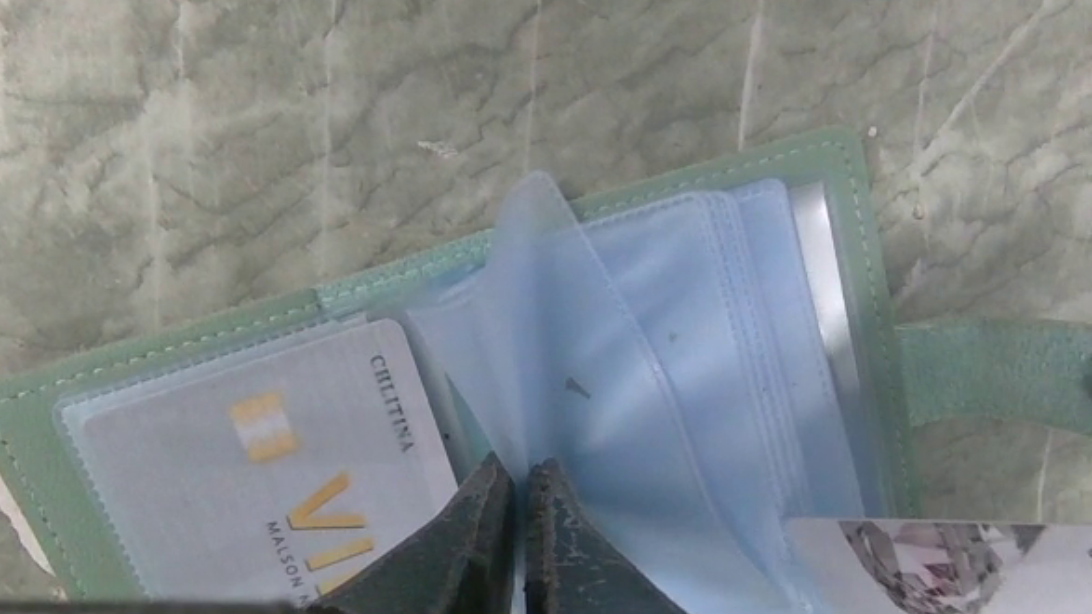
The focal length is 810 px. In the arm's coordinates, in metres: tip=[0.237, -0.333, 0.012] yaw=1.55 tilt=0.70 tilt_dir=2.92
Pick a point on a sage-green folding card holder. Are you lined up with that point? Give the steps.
Sage-green folding card holder: at (1061, 374)
Spot straight below the gripper: (520, 461)
Error right in the image ≈ 0.093 m
Error up in the image ≈ 0.021 m
Image right, in the arm's axes = (cos(yaw), sin(yaw)) = (cos(1.55), sin(1.55)) = (0.021, 1.000)
Image up, in the arm's axes = (-sin(yaw), cos(yaw)) = (-1.000, 0.021)
Move = error right × image right + error up × image up = 0.093 × (0.021, 1.000) + 0.021 × (-1.000, 0.021) = (-0.019, 0.093) m
Goal = tip + move = (0.237, -0.333) + (-0.019, 0.093) = (0.218, -0.240) m
Length of the move = √((-0.019)² + 0.093²) = 0.095 m
Lined up (within 0.02 m)? 0.095 ≥ 0.02, so no
